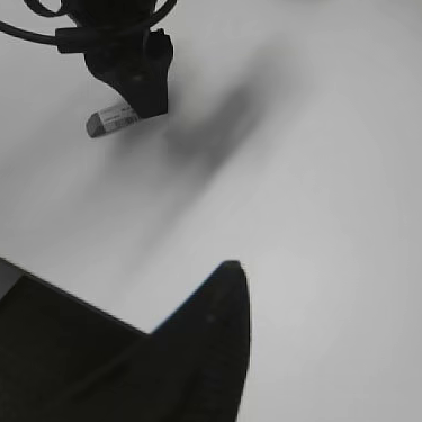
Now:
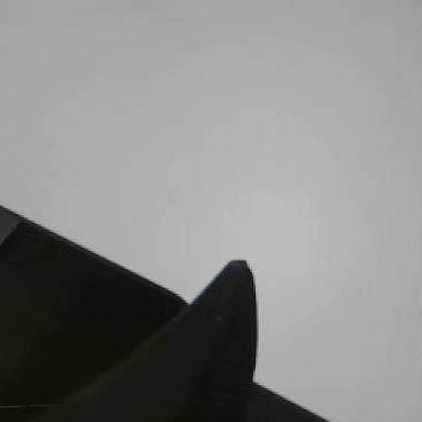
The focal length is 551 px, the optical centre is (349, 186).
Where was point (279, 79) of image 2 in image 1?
[283, 136]
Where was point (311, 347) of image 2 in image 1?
[309, 403]
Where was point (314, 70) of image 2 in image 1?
[316, 127]
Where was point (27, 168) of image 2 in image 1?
[37, 222]
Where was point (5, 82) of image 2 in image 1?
[20, 139]
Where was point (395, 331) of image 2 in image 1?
[393, 387]
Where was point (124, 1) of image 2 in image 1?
hidden
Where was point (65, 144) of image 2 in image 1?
[75, 199]
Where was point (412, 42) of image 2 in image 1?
[411, 100]
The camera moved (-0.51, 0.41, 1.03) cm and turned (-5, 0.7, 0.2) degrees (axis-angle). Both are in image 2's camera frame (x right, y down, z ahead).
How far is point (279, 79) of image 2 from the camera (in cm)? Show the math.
Same point in image 1: (283, 136)
Lens distortion: small
Corrected for the turn = (283, 136) rotated by (5, -0.7, -0.2) degrees = (275, 87)
Parallax in y = 87 − 79 = 8 px, too small to triangulate
Depth by eye ≈ 42.8 cm
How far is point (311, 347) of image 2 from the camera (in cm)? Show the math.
Same point in image 1: (309, 403)
Lens distortion: small
Corrected for the turn = (309, 403) rotated by (5, -0.7, -0.2) degrees = (304, 349)
Parallax in x = 304 − 311 = -7 px, too small to triangulate
Depth by eye ≈ 33.1 cm
